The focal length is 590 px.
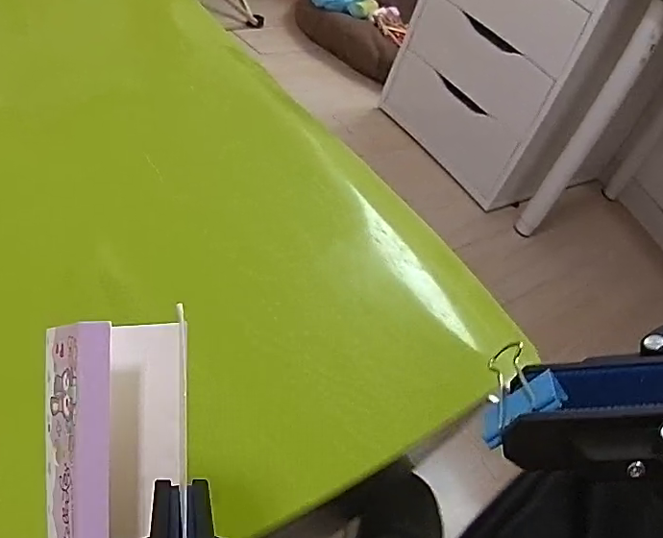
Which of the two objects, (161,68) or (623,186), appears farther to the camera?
(623,186)

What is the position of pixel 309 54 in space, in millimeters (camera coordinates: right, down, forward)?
(-31, -527, 1394)

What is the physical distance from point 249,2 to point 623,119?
0.998 metres

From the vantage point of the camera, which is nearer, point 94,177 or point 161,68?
point 94,177

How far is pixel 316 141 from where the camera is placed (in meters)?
0.463

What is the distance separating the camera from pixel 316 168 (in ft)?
1.421

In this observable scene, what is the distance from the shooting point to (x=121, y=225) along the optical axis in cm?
33.4

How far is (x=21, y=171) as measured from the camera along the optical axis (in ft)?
1.107

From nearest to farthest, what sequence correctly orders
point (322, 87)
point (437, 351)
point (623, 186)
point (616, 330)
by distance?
point (437, 351) → point (616, 330) → point (322, 87) → point (623, 186)

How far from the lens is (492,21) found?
1019mm

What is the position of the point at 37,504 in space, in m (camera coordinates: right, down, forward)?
(-0.122, 0.099, 0.213)

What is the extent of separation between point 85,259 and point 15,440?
0.114 m

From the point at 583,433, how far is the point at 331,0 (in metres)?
1.449

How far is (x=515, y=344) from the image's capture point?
0.384 metres

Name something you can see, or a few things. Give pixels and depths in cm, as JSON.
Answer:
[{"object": "green table", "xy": [1, 207], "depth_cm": 31.3}]

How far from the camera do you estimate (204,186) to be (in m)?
0.379

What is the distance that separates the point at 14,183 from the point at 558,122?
3.252 feet

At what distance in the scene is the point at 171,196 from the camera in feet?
1.192
